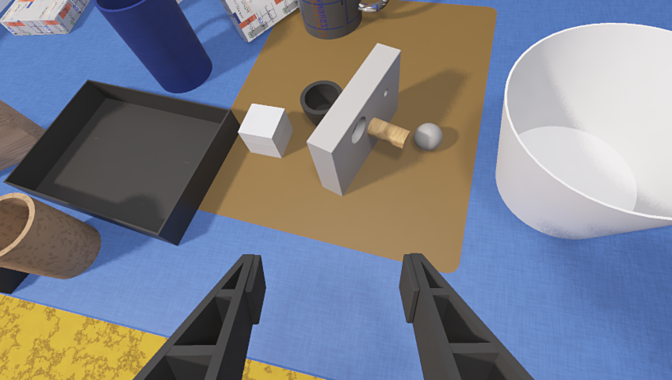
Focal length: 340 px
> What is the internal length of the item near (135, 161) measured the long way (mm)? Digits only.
200
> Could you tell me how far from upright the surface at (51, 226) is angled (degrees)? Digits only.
0
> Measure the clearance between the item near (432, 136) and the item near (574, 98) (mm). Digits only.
51
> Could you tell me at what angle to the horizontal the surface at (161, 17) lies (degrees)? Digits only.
90
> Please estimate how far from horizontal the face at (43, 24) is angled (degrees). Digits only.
90
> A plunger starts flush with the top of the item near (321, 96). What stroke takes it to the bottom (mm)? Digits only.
27
